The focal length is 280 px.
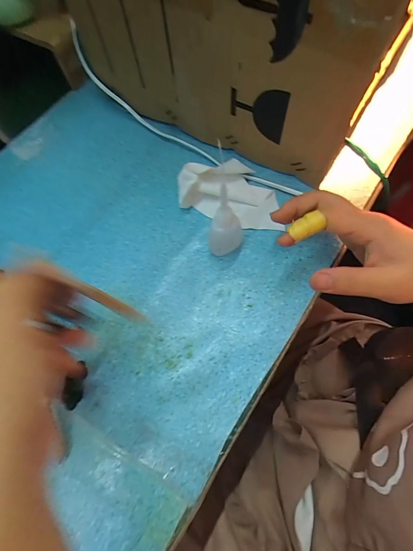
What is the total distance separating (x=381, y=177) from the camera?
1.058 feet

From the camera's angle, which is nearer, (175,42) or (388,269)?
(388,269)

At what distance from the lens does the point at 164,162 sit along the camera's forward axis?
1.142ft

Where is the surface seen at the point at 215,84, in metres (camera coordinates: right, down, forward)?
(0.008, -0.181, 0.270)

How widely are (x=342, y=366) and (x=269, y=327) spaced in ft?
0.537

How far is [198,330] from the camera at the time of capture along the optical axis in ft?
0.886

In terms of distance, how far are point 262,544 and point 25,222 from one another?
456mm

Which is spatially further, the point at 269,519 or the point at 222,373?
the point at 269,519

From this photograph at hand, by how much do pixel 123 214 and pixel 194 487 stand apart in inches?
10.65

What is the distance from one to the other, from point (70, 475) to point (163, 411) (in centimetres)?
8.9

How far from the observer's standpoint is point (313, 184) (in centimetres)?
32.0

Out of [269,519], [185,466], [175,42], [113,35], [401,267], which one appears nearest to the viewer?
[401,267]

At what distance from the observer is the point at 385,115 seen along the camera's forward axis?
17.67 inches

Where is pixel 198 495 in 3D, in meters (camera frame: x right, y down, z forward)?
(-0.006, 0.171, 0.221)

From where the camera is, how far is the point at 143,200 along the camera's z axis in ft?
1.082

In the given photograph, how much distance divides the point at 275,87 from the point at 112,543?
384 mm

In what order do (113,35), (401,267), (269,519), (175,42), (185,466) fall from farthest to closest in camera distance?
(269,519) → (113,35) → (175,42) → (185,466) → (401,267)

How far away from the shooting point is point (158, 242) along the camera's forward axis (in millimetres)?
308

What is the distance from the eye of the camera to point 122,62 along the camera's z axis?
1.033 feet

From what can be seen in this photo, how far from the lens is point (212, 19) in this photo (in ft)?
0.722

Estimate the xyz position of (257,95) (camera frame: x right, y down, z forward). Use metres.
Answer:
(0.046, -0.162, 0.256)

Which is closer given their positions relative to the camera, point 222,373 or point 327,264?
point 222,373

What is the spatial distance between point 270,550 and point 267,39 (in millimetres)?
485
